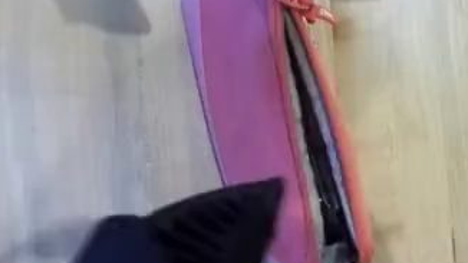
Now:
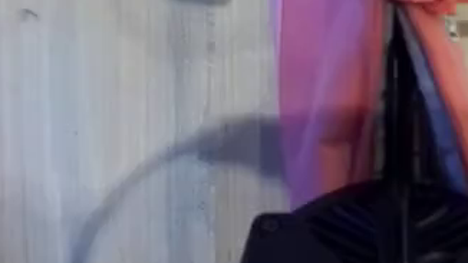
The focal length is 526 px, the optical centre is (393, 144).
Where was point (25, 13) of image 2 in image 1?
out of view
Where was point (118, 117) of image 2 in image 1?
[69, 117]
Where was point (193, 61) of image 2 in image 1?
[126, 73]
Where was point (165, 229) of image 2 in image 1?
[114, 199]
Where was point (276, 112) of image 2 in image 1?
[193, 107]
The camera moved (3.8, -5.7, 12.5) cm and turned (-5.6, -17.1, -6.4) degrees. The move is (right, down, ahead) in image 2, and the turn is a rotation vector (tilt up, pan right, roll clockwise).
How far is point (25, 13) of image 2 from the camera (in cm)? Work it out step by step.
Same point in image 1: out of view, so can't triangulate
Depth ≈ 24.9 cm
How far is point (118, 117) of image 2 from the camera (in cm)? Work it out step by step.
Same point in image 1: (69, 117)
Lens distortion: small
Corrected for the turn = (69, 117) rotated by (5.6, 17.1, 6.4) degrees = (261, 47)
Parallax in x = 261 - 118 = 143 px
Pixels from centre = 261 - 393 = -132 px
Depth = (focal length × move right - pixels from centre × move ahead) / parallax = (526 × 3.8 - (-132) × 12.5) / 143 = (1998.8 - (-1650)) / 143 = 3648.8 / 143 = 25.5 cm
